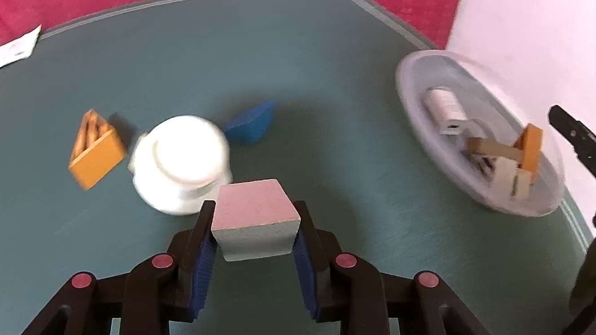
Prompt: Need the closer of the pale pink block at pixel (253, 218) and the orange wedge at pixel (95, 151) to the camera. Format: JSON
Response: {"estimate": "pale pink block"}

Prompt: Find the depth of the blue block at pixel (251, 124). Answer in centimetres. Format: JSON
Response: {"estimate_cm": 20.0}

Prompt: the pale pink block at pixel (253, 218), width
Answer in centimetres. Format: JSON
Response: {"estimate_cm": 3.2}

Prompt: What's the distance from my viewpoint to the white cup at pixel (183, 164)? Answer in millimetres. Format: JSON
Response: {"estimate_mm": 159}

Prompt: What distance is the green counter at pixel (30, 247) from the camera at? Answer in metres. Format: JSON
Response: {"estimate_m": 0.138}

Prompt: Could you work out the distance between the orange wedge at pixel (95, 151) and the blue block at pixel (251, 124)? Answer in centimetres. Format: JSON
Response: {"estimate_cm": 11.3}

